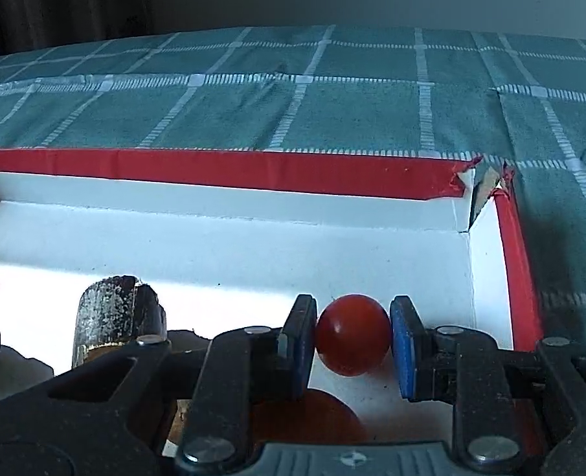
1. For this photo, is the point at column 184, row 3 or the point at column 230, row 181 closer to the camera? Use a full sentence.
In this photo, of the point at column 184, row 3 and the point at column 230, row 181, the one closer to the camera is the point at column 230, row 181.
2. What's the distance from my viewpoint to the point at column 324, row 29? A rough figure will do. Use a full sentence.
The point at column 324, row 29 has a depth from the camera of 47 cm.
3. Is the point at column 247, row 173 farther from the camera than the point at column 202, row 18? True or false?
false
4. How far into the scene is the point at column 221, row 54, counting from the camera? A rough figure will do. Use a full sentence.
The depth of the point at column 221, row 54 is 43 cm.
5. Roughly how far is the point at column 324, row 29 from the point at column 221, row 54 in the actual scene? A rough figure will do. Use a full sentence.
The point at column 221, row 54 lies at a distance from the point at column 324, row 29 of about 11 cm.
6. For this image, determine the depth of the point at column 49, row 206. A rough figure will do. Use a full sentence.
The range from the camera to the point at column 49, row 206 is 26 cm.
7. If I drew a straight line from the point at column 247, row 173 to the point at column 184, row 3, how long would it be? A rough figure will do. Use a full sentence.
Measured point to point, the point at column 247, row 173 and the point at column 184, row 3 are 110 cm apart.
